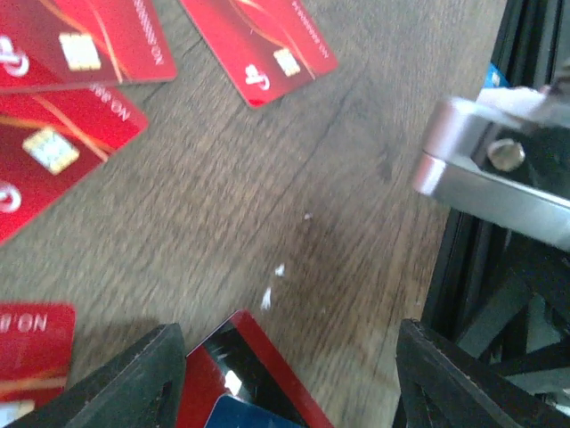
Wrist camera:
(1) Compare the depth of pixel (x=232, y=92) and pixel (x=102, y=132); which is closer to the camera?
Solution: pixel (x=102, y=132)
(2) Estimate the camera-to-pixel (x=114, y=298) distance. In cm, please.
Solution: 9.4
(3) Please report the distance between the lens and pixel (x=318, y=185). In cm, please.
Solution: 13.6
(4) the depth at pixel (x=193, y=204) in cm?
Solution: 11.0
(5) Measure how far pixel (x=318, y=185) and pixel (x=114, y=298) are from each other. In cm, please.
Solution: 8.0
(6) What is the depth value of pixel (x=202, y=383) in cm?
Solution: 10.1
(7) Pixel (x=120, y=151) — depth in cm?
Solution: 10.2
